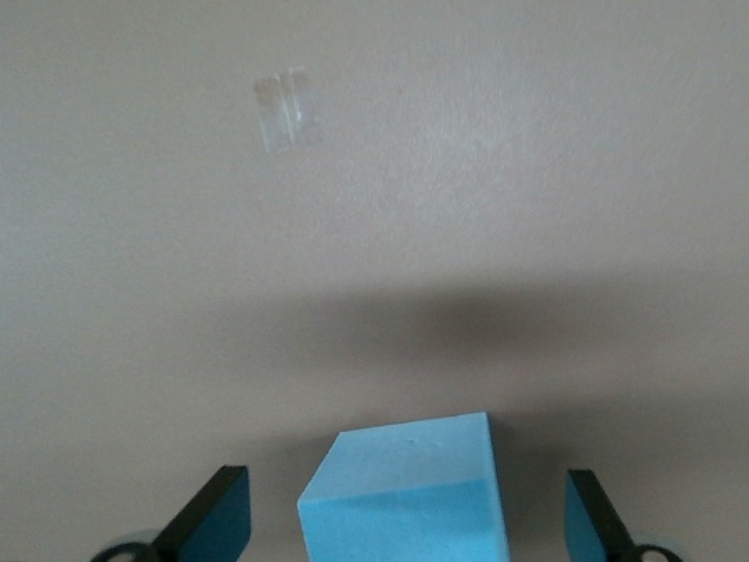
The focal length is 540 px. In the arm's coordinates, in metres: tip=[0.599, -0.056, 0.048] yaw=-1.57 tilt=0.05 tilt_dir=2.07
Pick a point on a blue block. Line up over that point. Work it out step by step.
Blue block: pixel (409, 510)
Spot straight below the gripper: (409, 480)
Error right in the image ≈ 0.002 m
Error up in the image ≈ 0.002 m
Image right, in the arm's axes = (cos(yaw), sin(yaw)) = (cos(-1.57), sin(-1.57)) = (0.001, -1.000)
Image up, in the arm's axes = (-sin(yaw), cos(yaw)) = (1.000, 0.001)
Move = error right · image right + error up · image up = 0.002 · (0.001, -1.000) + 0.002 · (1.000, 0.001) = (0.002, -0.002) m
Target = tip + move = (0.599, -0.056) + (0.002, -0.002) = (0.601, -0.058) m
Length of the move = √(0.002² + (-0.002)²) = 0.003 m
Lined up before the move (within 0.02 m)? 0.003 < 0.02, so yes
